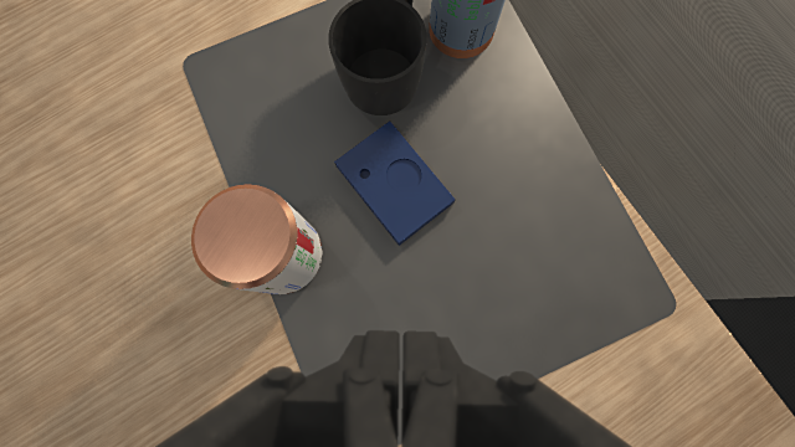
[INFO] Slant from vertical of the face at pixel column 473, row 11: 0°
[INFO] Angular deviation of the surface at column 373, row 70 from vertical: 90°
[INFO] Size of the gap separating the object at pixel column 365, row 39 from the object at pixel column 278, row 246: 5 inches
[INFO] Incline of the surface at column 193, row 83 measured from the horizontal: 4°
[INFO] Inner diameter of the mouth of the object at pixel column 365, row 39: 3 inches
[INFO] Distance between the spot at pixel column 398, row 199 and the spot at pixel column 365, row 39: 6 inches
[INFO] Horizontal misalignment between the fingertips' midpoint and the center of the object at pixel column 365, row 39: 9 inches
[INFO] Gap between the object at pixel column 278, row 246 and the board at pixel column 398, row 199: 2 inches
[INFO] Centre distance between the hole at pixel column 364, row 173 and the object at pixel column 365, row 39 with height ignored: 4 inches
